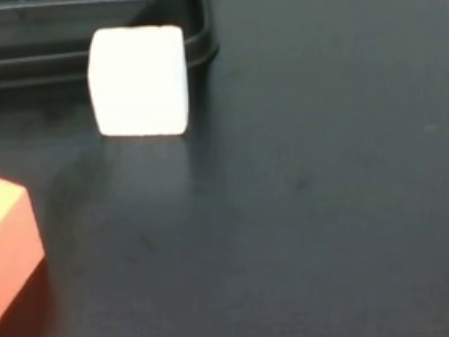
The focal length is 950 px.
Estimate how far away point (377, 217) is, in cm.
30.6
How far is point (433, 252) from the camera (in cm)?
29.6
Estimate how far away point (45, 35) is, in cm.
36.0
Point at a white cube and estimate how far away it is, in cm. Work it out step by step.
Pixel: (138, 84)
Endpoints: (138, 27), (138, 135)
Size in pixels = 135 - 27 = 108 px
Real size ≈ 3.7 cm
Distance from the camera = focal length · real size / size in pixels = 950 · 3.7 / 108 = 32.5 cm
